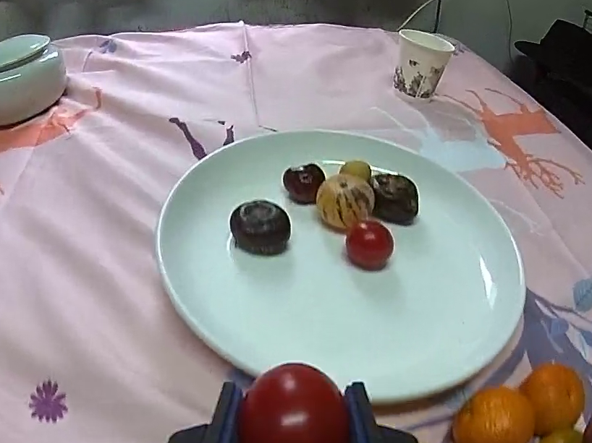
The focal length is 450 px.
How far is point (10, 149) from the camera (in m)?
0.395
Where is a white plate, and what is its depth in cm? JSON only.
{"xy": [413, 329], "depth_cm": 27.7}
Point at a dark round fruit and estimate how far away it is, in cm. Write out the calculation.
Location: (260, 225)
Endpoints: (230, 227), (291, 227)
Apparent span = 291 - 230 = 61 px
Physical span ≈ 4.2 cm
Distance from the camera = focal length * physical span / apparent span = 450 * 4.2 / 61 = 31.0 cm
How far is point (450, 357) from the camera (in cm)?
25.9
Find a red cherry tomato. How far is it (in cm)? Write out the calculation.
Location: (292, 417)
Endpoints: (239, 422), (348, 422)
Apparent span = 348 - 239 = 109 px
Physical span ≈ 2.7 cm
Distance from the camera = focal length * physical span / apparent span = 450 * 2.7 / 109 = 11.1 cm
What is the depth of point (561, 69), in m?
1.024
